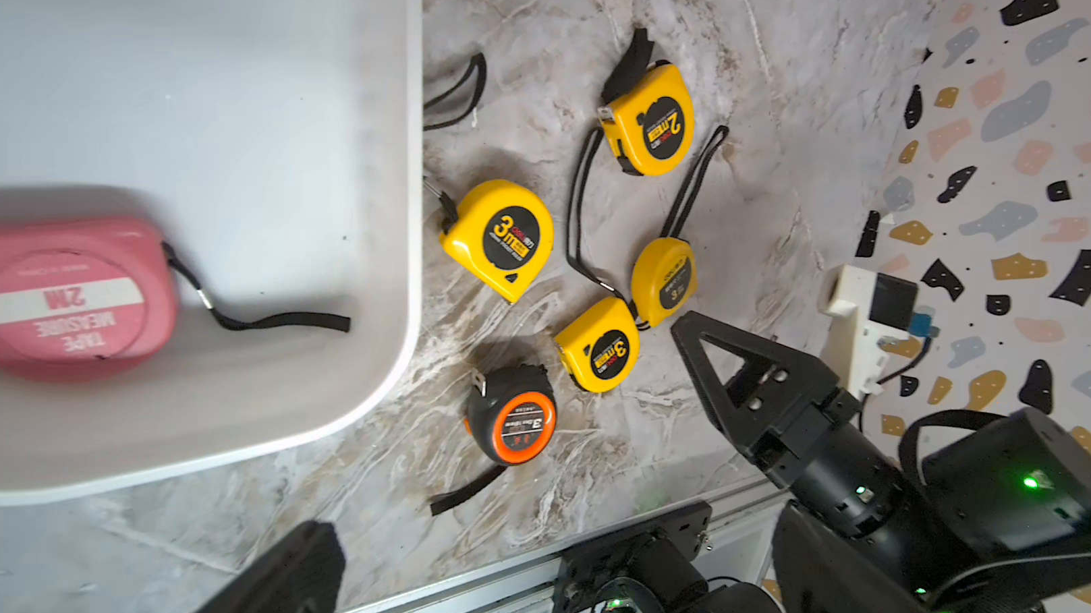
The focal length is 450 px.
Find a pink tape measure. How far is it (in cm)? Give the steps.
Pixel: (63, 293)
Opposite edges: (128, 218), (138, 364)
Span in pixels = √((138 - 128)² + (364 - 218)²) = 146 px
Real span ≈ 5.4 cm
Depth = focal length × real span / span in pixels = 450 × 5.4 / 146 = 16.6 cm
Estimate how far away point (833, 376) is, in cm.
25.0
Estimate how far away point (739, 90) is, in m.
0.348
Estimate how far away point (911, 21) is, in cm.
44.3
